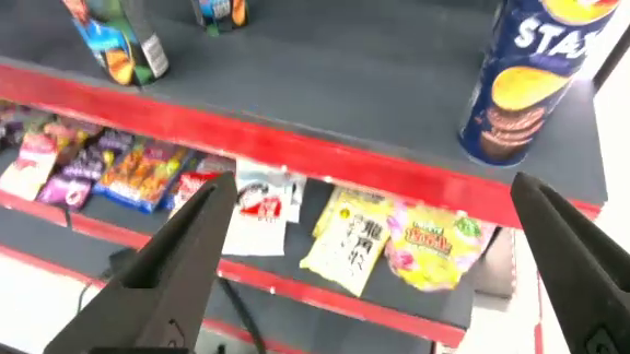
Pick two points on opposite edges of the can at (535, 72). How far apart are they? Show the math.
True size ≈ 6.1 cm
Endpoints: (490, 45), (565, 90)
Size in the image = √((565 − 490)² + (90 − 45)²) = 87 px
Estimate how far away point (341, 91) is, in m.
0.386
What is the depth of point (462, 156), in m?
0.328
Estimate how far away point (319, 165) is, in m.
0.355
